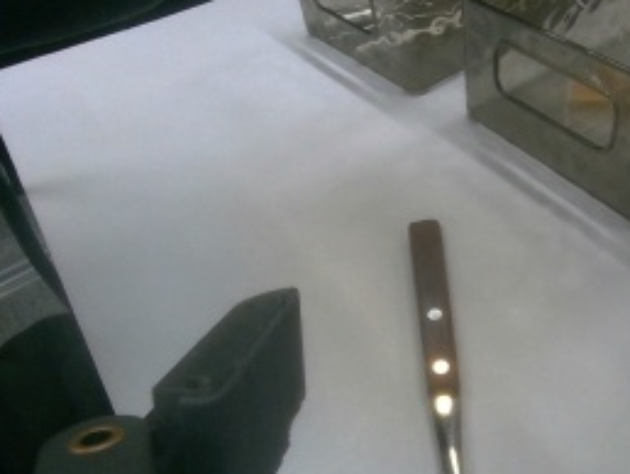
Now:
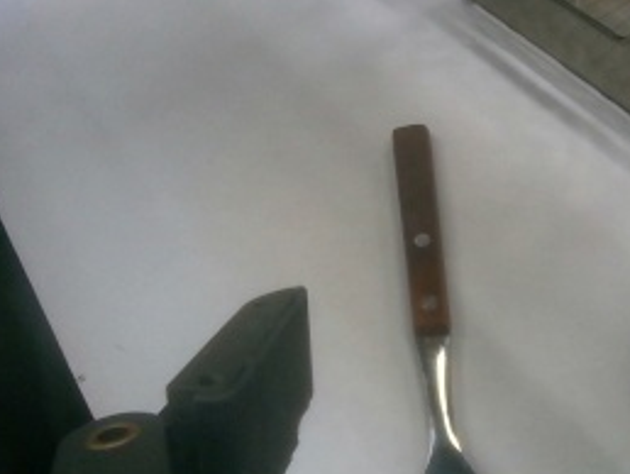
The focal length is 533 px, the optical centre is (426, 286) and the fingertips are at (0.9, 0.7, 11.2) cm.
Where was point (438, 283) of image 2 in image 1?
[450, 349]
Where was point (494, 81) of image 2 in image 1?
[496, 184]
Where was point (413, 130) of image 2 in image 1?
[426, 224]
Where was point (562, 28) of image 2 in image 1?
[552, 141]
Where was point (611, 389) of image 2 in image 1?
[608, 443]
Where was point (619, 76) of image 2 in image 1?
[601, 179]
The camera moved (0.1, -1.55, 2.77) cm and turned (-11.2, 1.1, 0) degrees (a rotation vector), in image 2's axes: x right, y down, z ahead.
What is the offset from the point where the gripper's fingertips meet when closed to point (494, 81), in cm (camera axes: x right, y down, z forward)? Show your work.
Match in image 1: (496, 184)
Lens distortion: small, but the point shifts too little to triangulate reliably
Estimated depth ≈ 25.5 cm
Right of the camera = (x − centre x) × depth ÷ focal length = (494 − 426) × 25.5 ÷ 533 = 3.3 cm
Down from the camera = (y − centre y) × depth ÷ focal length = (81 − 286) × 25.5 ÷ 533 = -9.8 cm
From the fingertips = (right, down, depth) − fingertips = (3.3, -9.8, 25.5) − (0.9, 0.7, 11.2) = (2.4, -10.5, 14.3) cm
Between the fingers? no
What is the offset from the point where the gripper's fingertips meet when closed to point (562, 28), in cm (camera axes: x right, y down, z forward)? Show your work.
Match in image 1: (552, 141)
Lens distortion: small
With the camera's turn undone = (552, 141) rotated by (11.2, -1.1, 0) degrees = (550, 22)
Disparity in x = 550 − 562 = -12 px
Pixels from centre = 550 − 426 = 124 px
Depth = (focal length × move right − pixels from centre × move ahead) ÷ disparity = (533 × 0.1 − 124 × 2.77) ÷ (-12) = (53.3 − 343.48) ÷ (-12) = -290.18 ÷ (-12) = 24.2 cm
Right of the camera = (x − centre x) × depth ÷ focal length = (562 − 426) × 24.2 ÷ 533 = 6.2 cm
Down from the camera = (y − centre y) × depth ÷ focal length = (28 − 286) × 24.2 ÷ 533 = -11.7 cm
From the fingertips = (right, down, depth) − fingertips = (6.2, -11.7, 24.2) − (0.9, 0.7, 11.2) = (5.3, -12.4, 13.0) cm
Between the fingers? no
